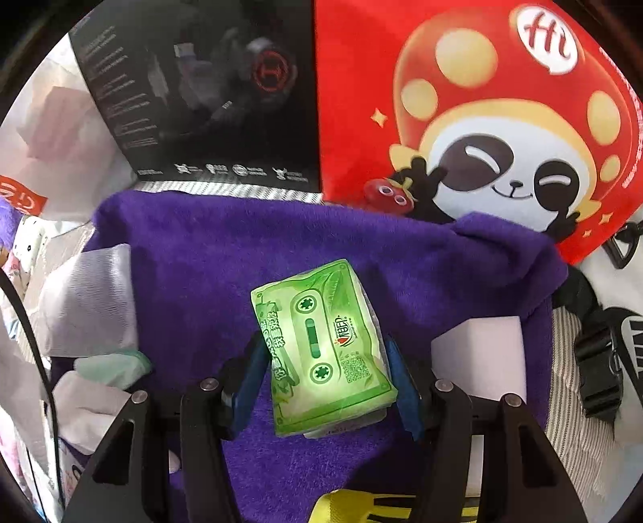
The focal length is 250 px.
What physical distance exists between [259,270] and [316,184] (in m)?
0.076

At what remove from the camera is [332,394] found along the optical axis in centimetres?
9.1

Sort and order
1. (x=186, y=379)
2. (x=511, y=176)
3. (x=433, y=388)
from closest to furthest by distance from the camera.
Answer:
(x=433, y=388), (x=511, y=176), (x=186, y=379)

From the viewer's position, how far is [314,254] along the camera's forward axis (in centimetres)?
15.0

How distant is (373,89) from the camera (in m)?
0.092

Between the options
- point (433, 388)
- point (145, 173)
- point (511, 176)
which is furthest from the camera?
point (145, 173)

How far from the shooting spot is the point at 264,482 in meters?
0.099

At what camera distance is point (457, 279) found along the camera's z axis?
130 mm

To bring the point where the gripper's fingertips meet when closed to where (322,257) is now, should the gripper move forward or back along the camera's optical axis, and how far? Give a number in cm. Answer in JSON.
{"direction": "forward", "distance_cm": 2.0}

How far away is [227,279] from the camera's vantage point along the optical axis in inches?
5.93

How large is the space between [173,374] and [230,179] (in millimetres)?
156

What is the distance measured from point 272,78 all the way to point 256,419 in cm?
18.9

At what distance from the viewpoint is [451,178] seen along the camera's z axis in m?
0.116

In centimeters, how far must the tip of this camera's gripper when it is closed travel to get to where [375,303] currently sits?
3.5

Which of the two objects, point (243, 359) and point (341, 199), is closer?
point (243, 359)

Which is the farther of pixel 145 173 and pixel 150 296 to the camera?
pixel 145 173

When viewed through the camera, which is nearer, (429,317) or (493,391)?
(493,391)

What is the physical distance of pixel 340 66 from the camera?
0.282 feet

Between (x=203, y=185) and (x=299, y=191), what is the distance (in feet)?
0.298

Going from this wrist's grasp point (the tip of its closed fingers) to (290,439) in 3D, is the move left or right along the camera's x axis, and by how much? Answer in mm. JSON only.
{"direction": "left", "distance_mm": 21}

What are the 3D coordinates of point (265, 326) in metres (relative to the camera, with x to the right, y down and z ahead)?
(-0.028, 0.024, 0.109)

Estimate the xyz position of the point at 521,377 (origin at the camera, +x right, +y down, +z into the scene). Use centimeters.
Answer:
(8.4, 4.4, 7.4)

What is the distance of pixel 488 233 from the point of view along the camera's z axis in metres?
0.117

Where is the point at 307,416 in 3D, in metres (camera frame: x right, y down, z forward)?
(-0.008, 0.058, 0.088)

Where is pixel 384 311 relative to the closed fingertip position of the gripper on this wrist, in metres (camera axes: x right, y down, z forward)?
(0.032, -0.014, 0.010)

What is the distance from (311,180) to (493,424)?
178mm
